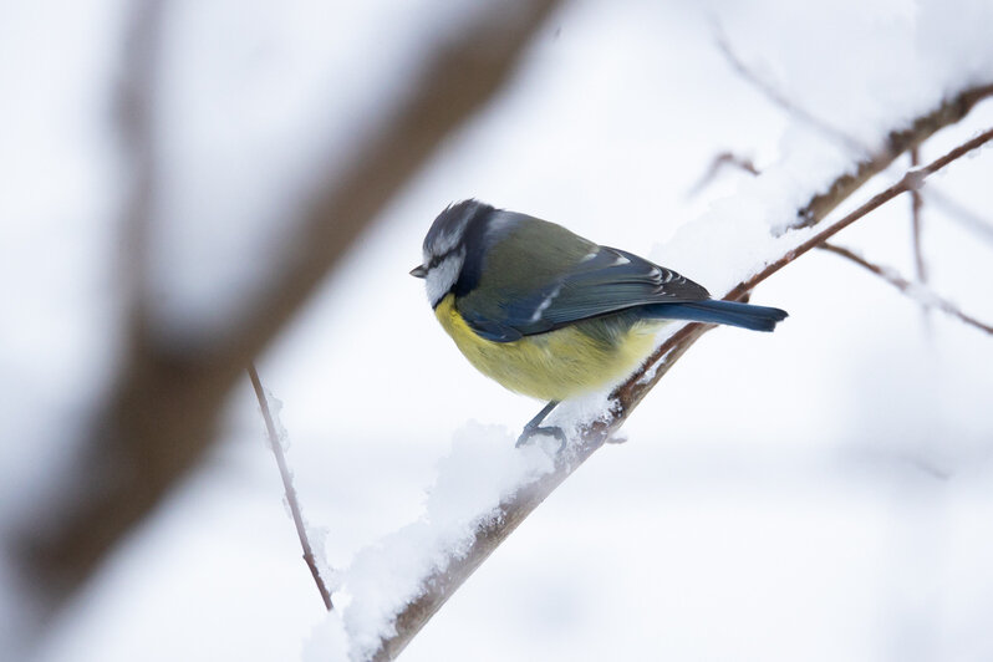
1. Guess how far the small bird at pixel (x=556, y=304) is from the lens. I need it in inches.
About 15.2 inches.
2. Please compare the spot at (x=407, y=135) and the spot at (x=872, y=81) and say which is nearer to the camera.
The spot at (x=407, y=135).
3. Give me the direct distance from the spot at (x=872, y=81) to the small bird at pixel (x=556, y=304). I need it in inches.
About 4.2 inches.
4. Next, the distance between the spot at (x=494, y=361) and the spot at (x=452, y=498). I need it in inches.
About 4.2 inches.
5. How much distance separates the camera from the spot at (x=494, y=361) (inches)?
About 15.3 inches.
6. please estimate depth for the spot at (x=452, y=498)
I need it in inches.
About 11.3 inches.
